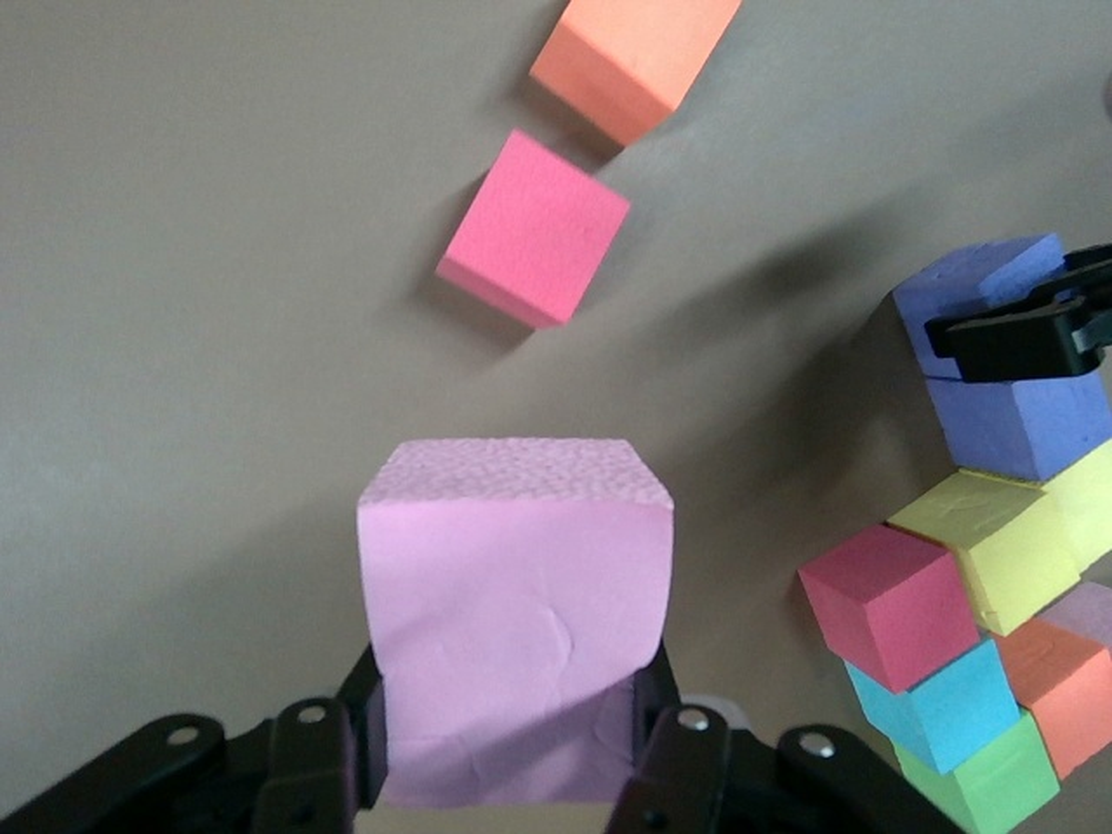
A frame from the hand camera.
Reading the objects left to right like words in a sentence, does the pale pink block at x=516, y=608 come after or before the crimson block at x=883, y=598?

Before

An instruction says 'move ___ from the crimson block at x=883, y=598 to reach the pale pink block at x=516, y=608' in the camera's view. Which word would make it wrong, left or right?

Right

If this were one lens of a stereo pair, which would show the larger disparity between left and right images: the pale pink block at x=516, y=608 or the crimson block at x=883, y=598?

The pale pink block

